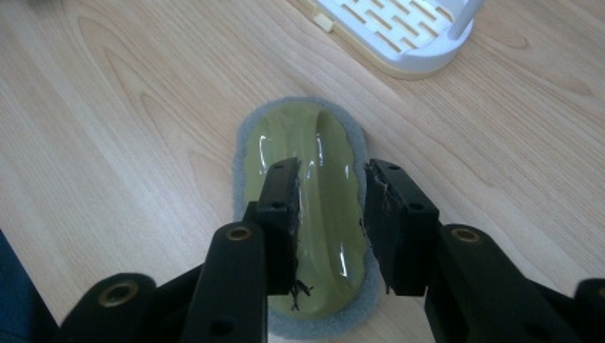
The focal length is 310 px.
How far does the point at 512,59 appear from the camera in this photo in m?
0.21

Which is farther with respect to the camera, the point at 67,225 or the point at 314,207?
the point at 67,225

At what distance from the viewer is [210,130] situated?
0.693 ft

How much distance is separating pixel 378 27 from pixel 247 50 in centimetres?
9.3

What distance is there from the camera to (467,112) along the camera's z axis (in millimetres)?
206

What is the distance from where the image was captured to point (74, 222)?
0.20 m

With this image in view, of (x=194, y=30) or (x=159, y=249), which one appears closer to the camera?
(x=159, y=249)

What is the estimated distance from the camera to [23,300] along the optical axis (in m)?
0.21

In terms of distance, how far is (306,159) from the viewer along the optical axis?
15.8 centimetres

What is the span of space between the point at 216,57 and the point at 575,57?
0.821ft

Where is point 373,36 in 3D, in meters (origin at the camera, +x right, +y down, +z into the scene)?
(0.047, -0.090, 0.206)

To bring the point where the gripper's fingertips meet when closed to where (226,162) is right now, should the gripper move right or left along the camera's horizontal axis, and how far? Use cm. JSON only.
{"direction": "left", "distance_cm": 5.9}

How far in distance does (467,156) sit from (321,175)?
0.11m

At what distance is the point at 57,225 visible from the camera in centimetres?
20.0

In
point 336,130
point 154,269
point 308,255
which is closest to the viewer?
point 308,255

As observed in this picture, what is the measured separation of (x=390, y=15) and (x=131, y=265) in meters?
0.24

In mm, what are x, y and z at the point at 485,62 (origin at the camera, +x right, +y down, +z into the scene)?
(128, -76, 214)

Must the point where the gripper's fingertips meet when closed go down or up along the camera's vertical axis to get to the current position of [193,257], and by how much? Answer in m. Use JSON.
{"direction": "down", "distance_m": 0.047}

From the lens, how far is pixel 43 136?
216 mm

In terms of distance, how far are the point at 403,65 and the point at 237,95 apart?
11.3 cm

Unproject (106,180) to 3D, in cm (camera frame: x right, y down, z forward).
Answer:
(-13.1, 0.6, 20.6)

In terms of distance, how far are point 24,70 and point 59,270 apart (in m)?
0.15

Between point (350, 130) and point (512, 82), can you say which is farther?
point (512, 82)

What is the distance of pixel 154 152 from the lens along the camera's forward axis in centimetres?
20.9

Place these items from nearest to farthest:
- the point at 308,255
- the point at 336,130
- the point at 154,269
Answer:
1. the point at 308,255
2. the point at 336,130
3. the point at 154,269

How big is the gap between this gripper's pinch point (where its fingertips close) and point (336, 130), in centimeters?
6.6

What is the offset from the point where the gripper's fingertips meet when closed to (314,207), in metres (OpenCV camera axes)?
(-0.003, 0.012, 0.041)
